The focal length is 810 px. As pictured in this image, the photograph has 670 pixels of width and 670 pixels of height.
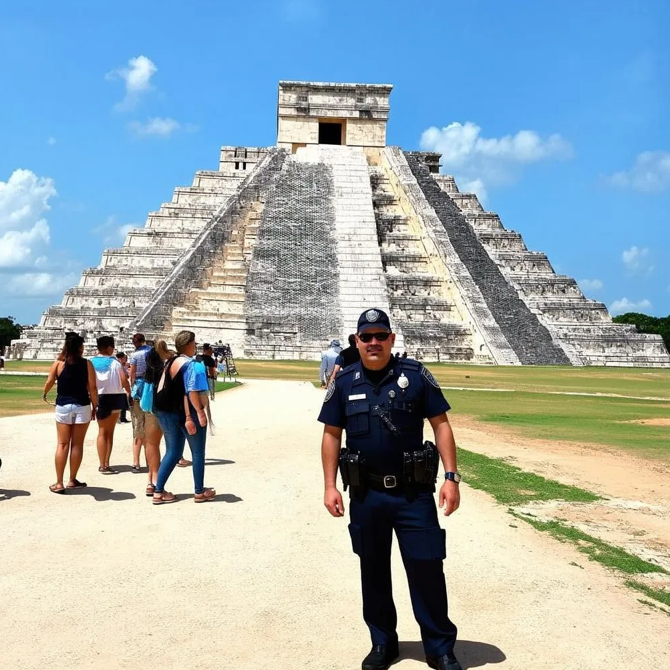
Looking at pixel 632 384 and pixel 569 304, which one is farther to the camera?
pixel 569 304

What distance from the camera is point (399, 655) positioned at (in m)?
3.60

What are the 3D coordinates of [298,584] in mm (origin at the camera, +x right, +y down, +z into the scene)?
(-202, 1393, 4506)

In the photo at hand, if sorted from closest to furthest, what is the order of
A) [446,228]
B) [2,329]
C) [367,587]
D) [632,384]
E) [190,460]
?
[367,587] < [190,460] < [632,384] < [446,228] < [2,329]

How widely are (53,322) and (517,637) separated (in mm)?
28916

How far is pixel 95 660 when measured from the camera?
344cm

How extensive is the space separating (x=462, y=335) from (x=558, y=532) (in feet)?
80.9

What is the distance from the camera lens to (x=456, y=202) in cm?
4100

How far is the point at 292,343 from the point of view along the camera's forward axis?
29.6 metres

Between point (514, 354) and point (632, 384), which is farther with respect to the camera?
point (514, 354)

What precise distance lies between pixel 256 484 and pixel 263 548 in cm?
221

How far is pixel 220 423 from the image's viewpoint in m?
12.1

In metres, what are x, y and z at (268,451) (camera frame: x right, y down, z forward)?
(-0.79, 1.37, 9.54)

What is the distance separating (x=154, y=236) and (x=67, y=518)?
31.4 metres

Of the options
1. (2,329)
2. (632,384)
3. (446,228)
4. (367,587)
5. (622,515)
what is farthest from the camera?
(2,329)

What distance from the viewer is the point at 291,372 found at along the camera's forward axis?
23635 millimetres

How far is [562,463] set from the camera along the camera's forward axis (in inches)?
349

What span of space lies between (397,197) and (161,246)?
1160 centimetres

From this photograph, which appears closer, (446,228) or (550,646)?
(550,646)

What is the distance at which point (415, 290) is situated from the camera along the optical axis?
3248 centimetres

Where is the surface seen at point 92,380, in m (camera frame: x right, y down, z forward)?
(-2.14, 0.40, 7.11)

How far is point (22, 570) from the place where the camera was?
15.4ft

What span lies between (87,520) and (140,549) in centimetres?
97
